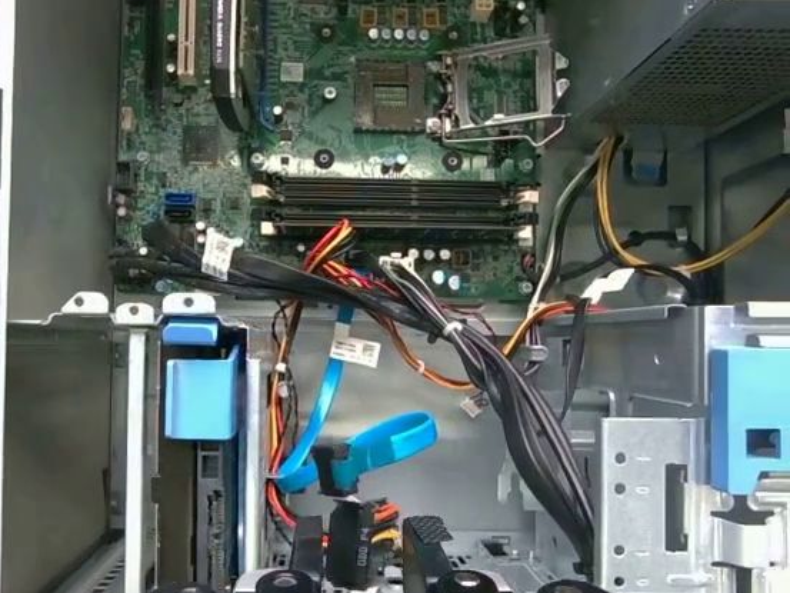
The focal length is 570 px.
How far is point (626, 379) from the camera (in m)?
0.232
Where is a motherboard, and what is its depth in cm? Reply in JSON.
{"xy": [293, 105], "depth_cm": 33.0}
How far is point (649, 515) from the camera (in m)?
0.183
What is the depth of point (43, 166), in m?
0.235
